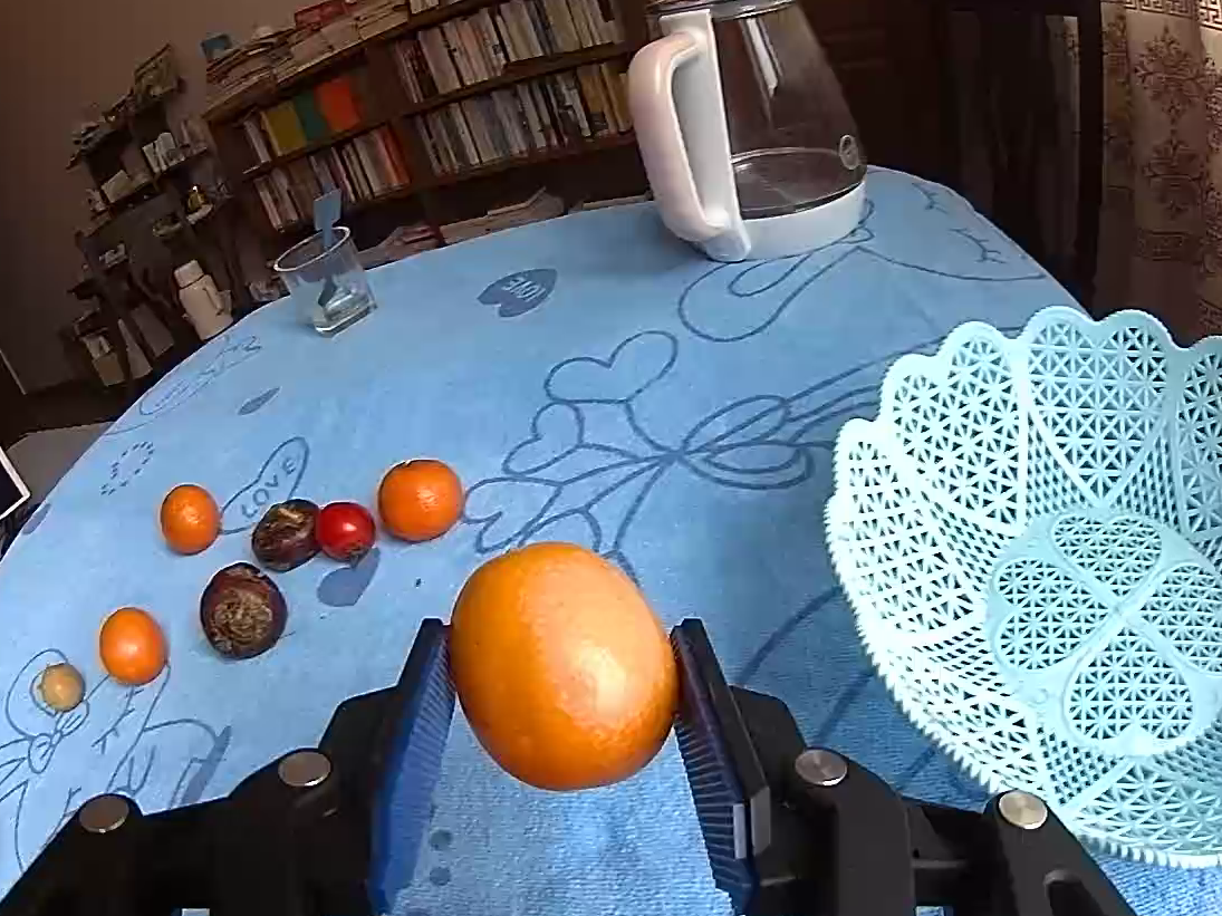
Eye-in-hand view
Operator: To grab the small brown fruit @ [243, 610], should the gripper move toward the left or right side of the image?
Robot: Left.
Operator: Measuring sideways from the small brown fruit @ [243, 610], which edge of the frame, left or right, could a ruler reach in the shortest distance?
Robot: Left.
